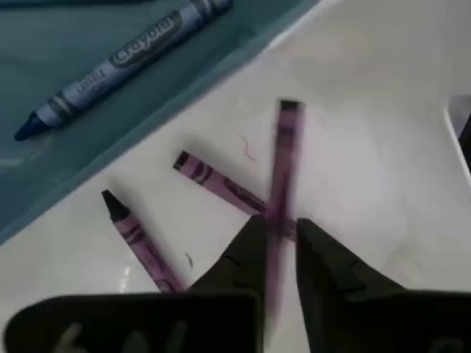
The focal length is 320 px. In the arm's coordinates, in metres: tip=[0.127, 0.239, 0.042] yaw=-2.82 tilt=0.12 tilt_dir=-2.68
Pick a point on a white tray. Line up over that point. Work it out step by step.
White tray: pixel (396, 168)
Spot straight below the gripper: (268, 196)
Offset right in the image ≈ 0.058 m
Offset up in the image ≈ 0.011 m
Image right, in the arm's axes = (cos(yaw), sin(yaw)) = (cos(-2.82), sin(-2.82)) = (-0.949, -0.316)
Image up, in the arm's axes = (-sin(yaw), cos(yaw)) = (0.316, -0.949)
Move = offset right × image right + offset up × image up = 0.058 × (-0.949, -0.316) + 0.011 × (0.316, -0.949) = (-0.052, -0.029) m
Goal = tip + move = (0.127, 0.239) + (-0.052, -0.029) = (0.075, 0.210) m
Distance to move = √((-0.052)² + (-0.029)²) = 0.060 m
Lined up before the move (within 0.02 m)? 0.060 ≥ 0.02, so no
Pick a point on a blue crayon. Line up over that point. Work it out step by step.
Blue crayon: pixel (117, 64)
Spot straight below the gripper: (268, 196)
Offset right in the image ≈ -0.053 m
Offset up in the image ≈ 0.055 m
Image right, in the arm's axes = (cos(yaw), sin(yaw)) = (cos(-2.82), sin(-2.82)) = (-0.949, -0.316)
Image up, in the arm's axes = (-sin(yaw), cos(yaw)) = (0.316, -0.949)
Move = offset right × image right + offset up × image up = -0.053 × (-0.949, -0.316) + 0.055 × (0.316, -0.949) = (0.068, -0.035) m
Goal = tip + move = (0.127, 0.239) + (0.068, -0.035) = (0.195, 0.204) m
Distance to move = √(0.068² + (-0.035)²) = 0.076 m
Lined up before the move (within 0.02 m)? 0.076 ≥ 0.02, so no
